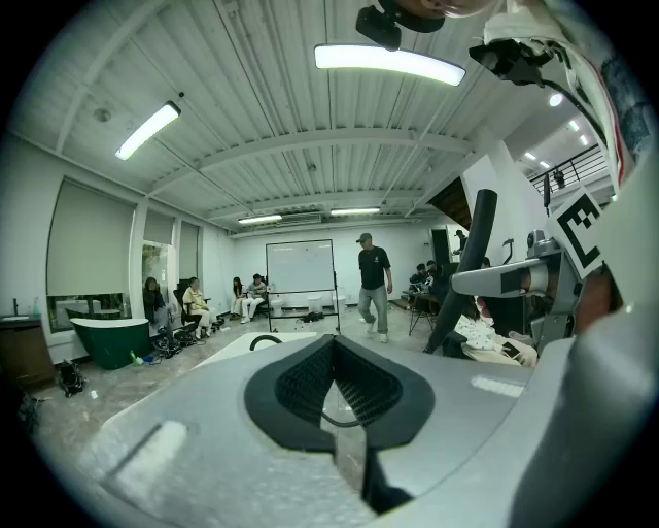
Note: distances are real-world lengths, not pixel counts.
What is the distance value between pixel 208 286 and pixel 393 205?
539.7 centimetres

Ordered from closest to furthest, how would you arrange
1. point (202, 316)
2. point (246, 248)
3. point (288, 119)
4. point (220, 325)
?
point (288, 119), point (202, 316), point (220, 325), point (246, 248)

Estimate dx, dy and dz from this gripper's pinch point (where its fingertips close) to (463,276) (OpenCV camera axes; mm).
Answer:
(138, -36, 30)

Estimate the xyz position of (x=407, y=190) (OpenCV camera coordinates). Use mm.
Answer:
(1709, -1599, 3126)

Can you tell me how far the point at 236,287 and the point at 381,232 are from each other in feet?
14.741

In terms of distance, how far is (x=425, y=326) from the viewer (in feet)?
7.941

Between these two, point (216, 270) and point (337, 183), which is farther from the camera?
point (216, 270)

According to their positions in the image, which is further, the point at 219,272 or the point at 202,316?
the point at 219,272

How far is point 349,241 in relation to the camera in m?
4.577

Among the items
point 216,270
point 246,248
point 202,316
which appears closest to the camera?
point 202,316

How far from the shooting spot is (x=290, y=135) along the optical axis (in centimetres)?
154.8

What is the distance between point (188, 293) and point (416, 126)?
4.539 metres

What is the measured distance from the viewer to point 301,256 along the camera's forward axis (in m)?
2.614

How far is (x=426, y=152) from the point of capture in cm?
187.2

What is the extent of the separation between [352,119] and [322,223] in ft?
10.430

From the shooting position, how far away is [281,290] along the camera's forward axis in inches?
100.77

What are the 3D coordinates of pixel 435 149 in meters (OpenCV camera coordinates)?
(1.556, -1.686, 1.772)

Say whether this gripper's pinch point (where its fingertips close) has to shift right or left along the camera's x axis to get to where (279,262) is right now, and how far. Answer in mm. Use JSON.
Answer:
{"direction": "left", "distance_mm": 904}

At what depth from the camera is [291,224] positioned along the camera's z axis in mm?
4260

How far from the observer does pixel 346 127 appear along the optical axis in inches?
60.11

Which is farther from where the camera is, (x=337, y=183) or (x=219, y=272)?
(x=219, y=272)

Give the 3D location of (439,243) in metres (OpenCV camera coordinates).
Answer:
(3.644, -0.579, 4.628)

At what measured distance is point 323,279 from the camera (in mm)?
2603

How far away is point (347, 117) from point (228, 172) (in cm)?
203.0

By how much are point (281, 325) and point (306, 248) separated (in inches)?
71.74

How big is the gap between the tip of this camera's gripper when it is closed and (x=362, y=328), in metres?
2.981

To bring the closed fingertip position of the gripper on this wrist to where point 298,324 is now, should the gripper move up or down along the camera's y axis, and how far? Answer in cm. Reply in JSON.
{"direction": "down", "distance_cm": 132.4}
